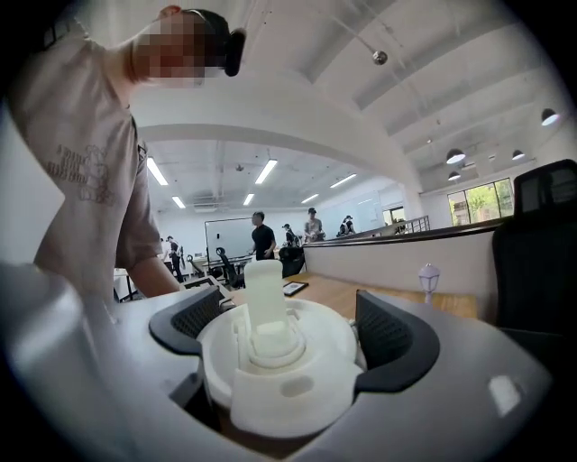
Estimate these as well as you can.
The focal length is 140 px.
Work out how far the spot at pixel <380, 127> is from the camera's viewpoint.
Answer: That's 295 cm.
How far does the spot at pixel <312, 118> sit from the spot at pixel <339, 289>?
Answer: Straight line: 205 cm.
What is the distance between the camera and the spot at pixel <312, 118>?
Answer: Roughly 159 cm from the viewpoint.
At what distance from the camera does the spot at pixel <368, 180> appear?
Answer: 504 cm from the camera.
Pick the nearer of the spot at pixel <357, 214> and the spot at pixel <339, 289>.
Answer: The spot at pixel <339, 289> is in front.
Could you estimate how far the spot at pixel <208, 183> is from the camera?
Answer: Its depth is about 451 cm.
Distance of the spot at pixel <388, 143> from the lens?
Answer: The camera is 302 cm from the spot at pixel <388, 143>.
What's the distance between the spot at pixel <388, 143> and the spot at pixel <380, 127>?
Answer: That's roughly 52 cm.
